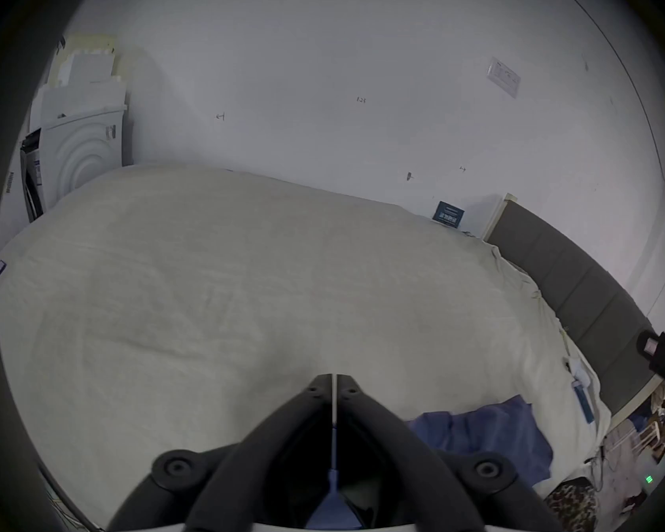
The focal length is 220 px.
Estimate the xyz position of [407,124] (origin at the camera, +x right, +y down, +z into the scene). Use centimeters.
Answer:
(35.4, -68.1, 90.2)

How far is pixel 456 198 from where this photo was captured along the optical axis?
3.598 feet

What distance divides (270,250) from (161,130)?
115.7cm

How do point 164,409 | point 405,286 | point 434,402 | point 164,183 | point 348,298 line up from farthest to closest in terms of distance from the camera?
point 164,183 → point 405,286 → point 348,298 → point 434,402 → point 164,409

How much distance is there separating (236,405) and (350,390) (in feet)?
0.65

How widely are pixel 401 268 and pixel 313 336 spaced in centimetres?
33.0

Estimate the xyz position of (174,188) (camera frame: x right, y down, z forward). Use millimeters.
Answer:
(-542, -274, 620)

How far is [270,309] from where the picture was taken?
338mm

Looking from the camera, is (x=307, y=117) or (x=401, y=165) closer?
(x=307, y=117)

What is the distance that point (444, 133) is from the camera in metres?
0.91

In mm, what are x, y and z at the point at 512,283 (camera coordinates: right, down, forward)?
(715, 57, 702)

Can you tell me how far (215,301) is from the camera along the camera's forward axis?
0.32 metres

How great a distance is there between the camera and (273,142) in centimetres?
95.3

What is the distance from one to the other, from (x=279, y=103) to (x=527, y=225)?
4.318 feet

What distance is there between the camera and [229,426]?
18.4 cm

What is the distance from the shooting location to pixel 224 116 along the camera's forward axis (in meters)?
0.86

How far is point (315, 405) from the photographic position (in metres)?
0.08

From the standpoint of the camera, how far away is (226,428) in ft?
0.59

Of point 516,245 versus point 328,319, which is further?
point 516,245

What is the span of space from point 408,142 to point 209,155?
3.282ft

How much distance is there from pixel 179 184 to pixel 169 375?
72.4cm

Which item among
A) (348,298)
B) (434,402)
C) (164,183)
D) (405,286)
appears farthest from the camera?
(164,183)

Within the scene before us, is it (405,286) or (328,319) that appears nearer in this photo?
(328,319)
